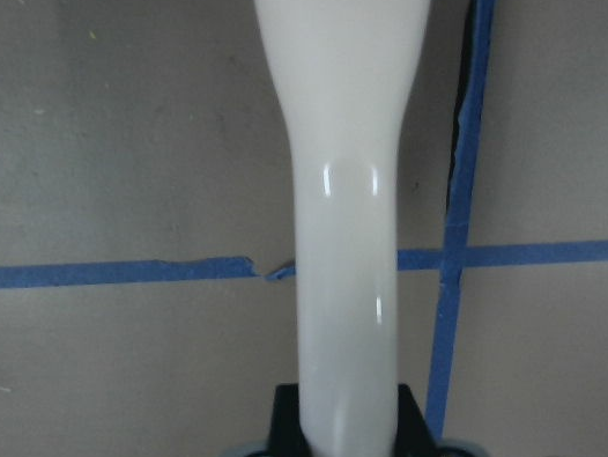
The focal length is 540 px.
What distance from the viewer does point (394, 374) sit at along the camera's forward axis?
0.403 feet

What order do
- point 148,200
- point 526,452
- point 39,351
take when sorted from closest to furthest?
point 148,200 → point 39,351 → point 526,452

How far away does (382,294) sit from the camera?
0.115 m

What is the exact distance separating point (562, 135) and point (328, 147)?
0.438 ft

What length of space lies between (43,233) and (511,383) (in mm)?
217

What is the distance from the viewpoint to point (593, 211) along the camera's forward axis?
0.219 m

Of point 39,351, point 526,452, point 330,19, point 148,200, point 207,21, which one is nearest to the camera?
point 330,19

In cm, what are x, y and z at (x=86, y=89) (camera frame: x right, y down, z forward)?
(-7.6, -4.9, 18.7)

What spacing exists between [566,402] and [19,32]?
0.924 ft

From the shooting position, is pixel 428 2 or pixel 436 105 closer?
pixel 428 2

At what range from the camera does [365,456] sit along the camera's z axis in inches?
4.73

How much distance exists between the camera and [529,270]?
0.751 ft

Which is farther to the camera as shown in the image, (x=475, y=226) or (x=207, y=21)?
(x=475, y=226)

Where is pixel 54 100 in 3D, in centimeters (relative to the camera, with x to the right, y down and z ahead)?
(-8.8, -4.5, 18.8)

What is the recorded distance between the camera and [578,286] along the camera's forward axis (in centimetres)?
23.4

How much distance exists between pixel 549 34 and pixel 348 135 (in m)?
0.121

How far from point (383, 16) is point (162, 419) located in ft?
0.694

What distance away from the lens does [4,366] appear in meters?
0.233

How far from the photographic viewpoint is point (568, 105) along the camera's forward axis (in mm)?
200

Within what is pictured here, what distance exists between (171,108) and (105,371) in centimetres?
12.3

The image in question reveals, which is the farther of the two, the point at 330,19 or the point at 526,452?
the point at 526,452

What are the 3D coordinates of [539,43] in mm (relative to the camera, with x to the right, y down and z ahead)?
(83, -66, 190)

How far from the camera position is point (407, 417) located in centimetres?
13.7
